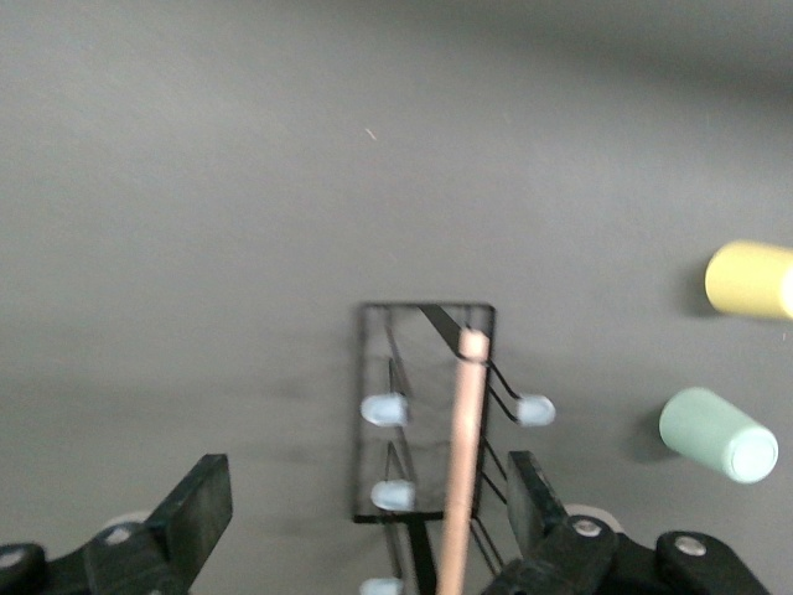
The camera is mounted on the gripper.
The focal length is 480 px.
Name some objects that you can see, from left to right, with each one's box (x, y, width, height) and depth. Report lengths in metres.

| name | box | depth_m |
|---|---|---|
| black wire rack | [352, 302, 168, 293] | 0.476 |
| wooden stick | [436, 330, 53, 265] | 0.305 |
| green cup | [659, 388, 119, 95] | 0.472 |
| yellow cup | [705, 240, 88, 79] | 0.453 |

